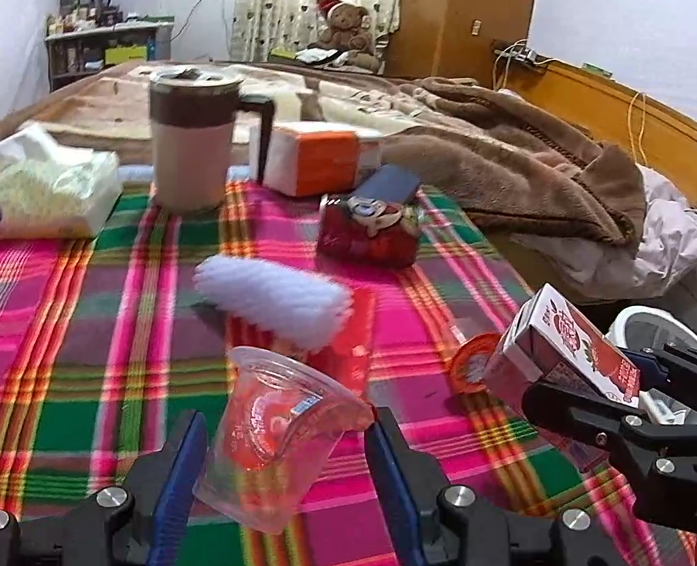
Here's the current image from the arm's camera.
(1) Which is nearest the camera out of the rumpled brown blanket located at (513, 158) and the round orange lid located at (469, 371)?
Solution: The round orange lid
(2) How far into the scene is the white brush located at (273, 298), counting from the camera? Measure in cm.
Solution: 22.9 centimeters
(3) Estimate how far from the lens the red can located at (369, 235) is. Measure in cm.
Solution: 33.2 centimeters
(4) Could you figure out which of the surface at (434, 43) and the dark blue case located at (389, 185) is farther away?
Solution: The surface at (434, 43)
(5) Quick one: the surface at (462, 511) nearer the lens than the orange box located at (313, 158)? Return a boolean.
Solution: True
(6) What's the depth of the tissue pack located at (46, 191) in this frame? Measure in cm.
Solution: 27.4 centimeters
